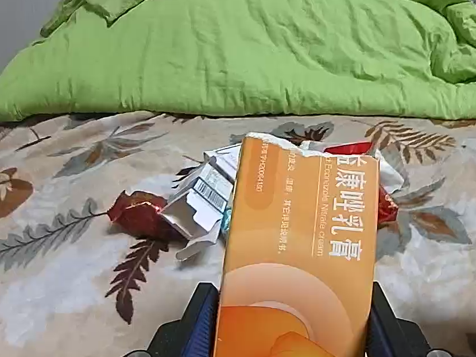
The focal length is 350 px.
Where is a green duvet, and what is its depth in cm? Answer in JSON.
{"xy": [324, 15], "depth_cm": 61.8}
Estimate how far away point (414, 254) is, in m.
0.285
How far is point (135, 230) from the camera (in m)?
0.285
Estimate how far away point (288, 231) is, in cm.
10.7
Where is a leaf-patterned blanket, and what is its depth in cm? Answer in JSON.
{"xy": [11, 277], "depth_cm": 23.1}
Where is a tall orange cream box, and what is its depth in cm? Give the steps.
Position in the image: (298, 262)
Opposite edges: (221, 287), (370, 305)
Span in the image = √((370 − 221)² + (305 − 287)²) = 150 px
True span ≈ 4.5 cm
Depth = focal length × true span / span in the image = 350 × 4.5 / 150 = 10.5 cm
